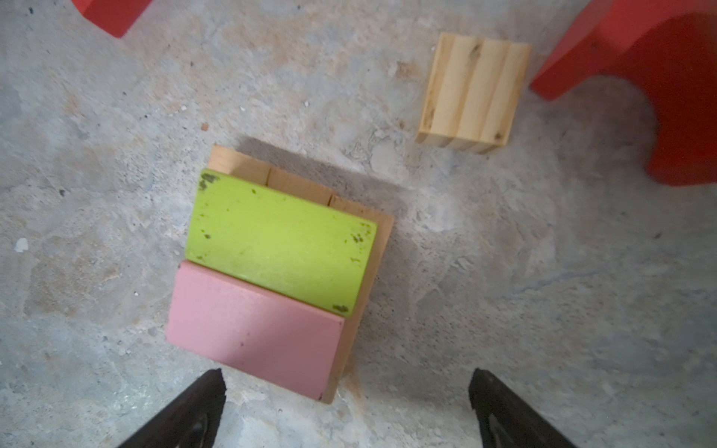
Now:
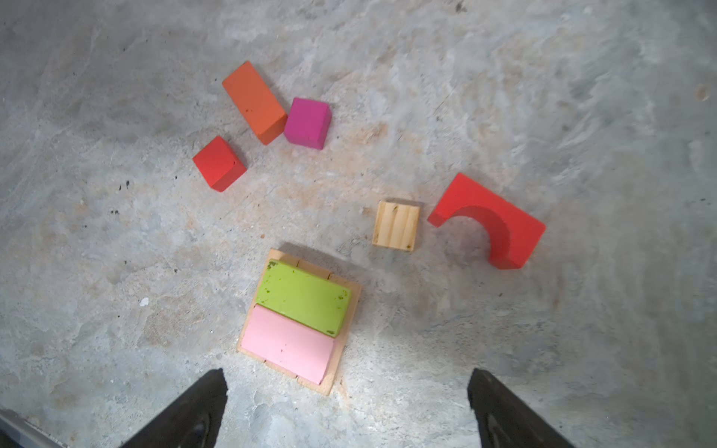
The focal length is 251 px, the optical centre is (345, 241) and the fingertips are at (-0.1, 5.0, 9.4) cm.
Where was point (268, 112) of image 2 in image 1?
out of view
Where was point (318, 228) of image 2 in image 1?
[308, 108]
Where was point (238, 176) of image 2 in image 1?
[147, 4]
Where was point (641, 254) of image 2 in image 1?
out of view
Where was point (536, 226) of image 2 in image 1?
out of view
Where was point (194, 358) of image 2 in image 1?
[114, 333]
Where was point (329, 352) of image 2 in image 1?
[335, 342]
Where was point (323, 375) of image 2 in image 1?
[325, 383]
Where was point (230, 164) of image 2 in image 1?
out of view
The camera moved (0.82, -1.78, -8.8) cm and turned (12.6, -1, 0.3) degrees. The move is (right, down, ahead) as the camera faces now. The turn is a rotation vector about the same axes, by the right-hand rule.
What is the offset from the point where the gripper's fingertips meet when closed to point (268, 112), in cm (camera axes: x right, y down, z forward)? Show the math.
Match in image 1: out of view, so can't triangulate
Depth: about 20.3 cm
Right of the camera: about -6.3 cm
Down from the camera: about -9.8 cm
Offset = (right, down, depth) - fingertips = (-6.3, -9.8, 20.3) - (-0.1, 5.0, 9.4) = (-6.2, -14.8, 10.9) cm
Between the fingers? no
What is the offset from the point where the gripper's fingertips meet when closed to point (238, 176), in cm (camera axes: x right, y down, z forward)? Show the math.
Match in image 1: (147, 4)
Lens distortion: small
Without the rotation = (147, 4) rotated by (-12.6, 1, -0.3) degrees = (182, 94)
Shift in y = 94 - 176 = -82 px
Pixels from centre = 94 - 241 = -147 px
Depth = (focal length * move down - pixels from centre * move ahead) / shift = (251 * (-1.78) - (-147) * (-8.8)) / (-82) = (-446.78 - 1293.6) / (-82) = -1740.38 / (-82) = 21.2 cm
Right of the camera: about -9.0 cm
Down from the camera: about -5.1 cm
Offset = (right, down, depth) - fingertips = (-9.0, -5.1, 21.2) - (-0.1, 5.0, 9.4) = (-8.9, -10.1, 11.8) cm
Between the fingers? no
